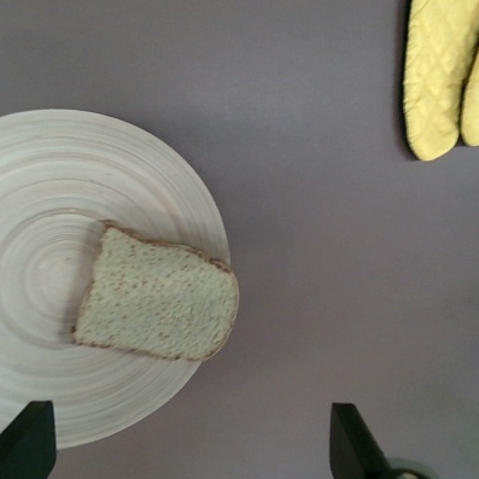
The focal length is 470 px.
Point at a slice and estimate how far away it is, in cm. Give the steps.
Position in the image: (161, 299)
Edges: (91, 281), (232, 324)
Apparent size = √((232 - 91)² + (324 - 281)²) = 147 px
Real size ≈ 14.2 cm
Distance = focal length × real size / apparent size = 470 × 14.2 / 147 = 45.4 cm
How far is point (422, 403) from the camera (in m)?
0.724
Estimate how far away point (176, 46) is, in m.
0.442
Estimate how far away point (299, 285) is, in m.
0.568
